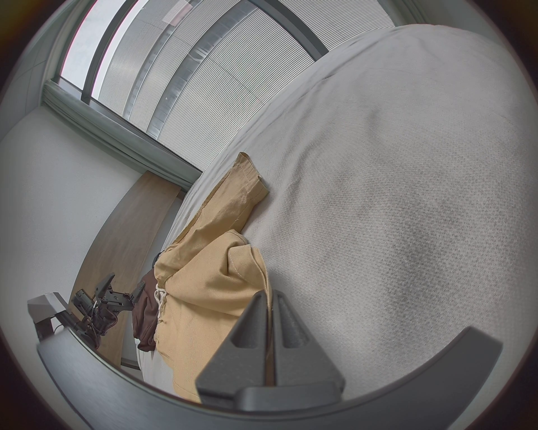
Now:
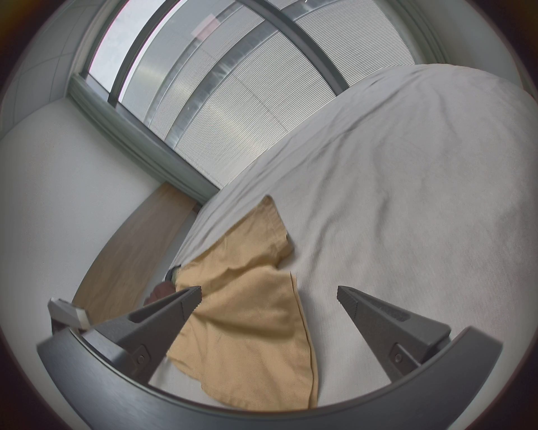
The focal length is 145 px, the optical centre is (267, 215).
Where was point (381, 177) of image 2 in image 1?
[365, 97]
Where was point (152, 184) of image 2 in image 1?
[134, 175]
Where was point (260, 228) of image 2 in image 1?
[234, 185]
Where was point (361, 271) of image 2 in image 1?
[361, 186]
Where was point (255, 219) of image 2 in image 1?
[231, 179]
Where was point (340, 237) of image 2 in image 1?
[324, 158]
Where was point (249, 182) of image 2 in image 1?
[228, 153]
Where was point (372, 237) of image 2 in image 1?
[366, 146]
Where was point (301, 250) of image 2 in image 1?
[277, 188]
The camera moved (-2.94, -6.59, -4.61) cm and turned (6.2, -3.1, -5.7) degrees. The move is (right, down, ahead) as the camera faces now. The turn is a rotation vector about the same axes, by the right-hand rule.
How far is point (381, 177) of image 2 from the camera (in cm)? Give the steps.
Same point in image 1: (365, 97)
Lens distortion: too large to triangulate
Estimated depth ~ 18.5 cm
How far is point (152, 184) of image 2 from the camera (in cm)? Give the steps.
Same point in image 1: (134, 175)
Lens distortion: too large to triangulate
Estimated depth ~ 118.2 cm
